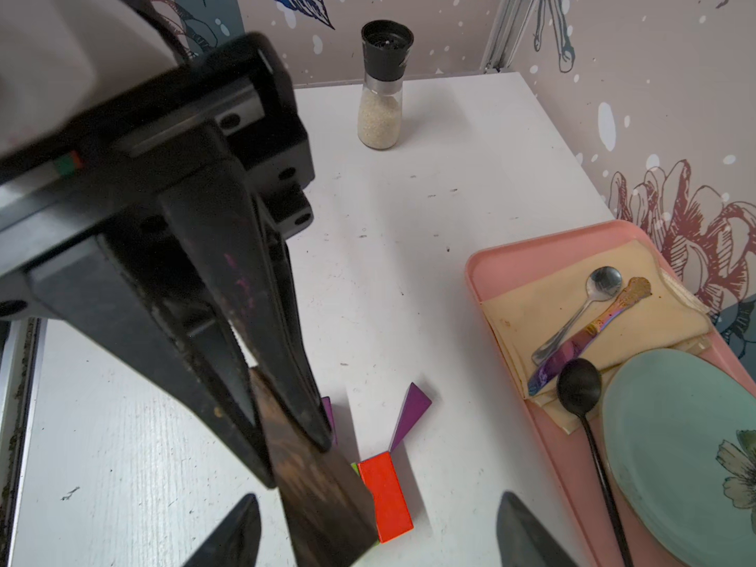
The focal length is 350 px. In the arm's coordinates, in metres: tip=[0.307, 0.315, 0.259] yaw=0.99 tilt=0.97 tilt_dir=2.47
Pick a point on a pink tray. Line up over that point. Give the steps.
Pink tray: pixel (504, 260)
Spot straight below the gripper: (379, 510)
Offset right in the image ~ 0.186 m
Offset up in the image ~ 0.262 m
Image right, in the arm's axes = (cos(yaw), sin(yaw)) = (cos(0.99), sin(0.99)) = (0.549, 0.836)
Image up, in the arm's axes = (-sin(yaw), cos(yaw)) = (-0.836, 0.549)
Move = offset right * image right + offset up * image up = 0.186 * (0.549, 0.836) + 0.262 * (-0.836, 0.549) = (-0.117, 0.299) m
New position = tip + move = (0.307, 0.315) + (-0.117, 0.299) = (0.190, 0.614) m
Distance to move = sqrt((-0.117)**2 + 0.299**2) = 0.321 m
Already lined up (within 0.02 m)? 0.321 >= 0.02, so no
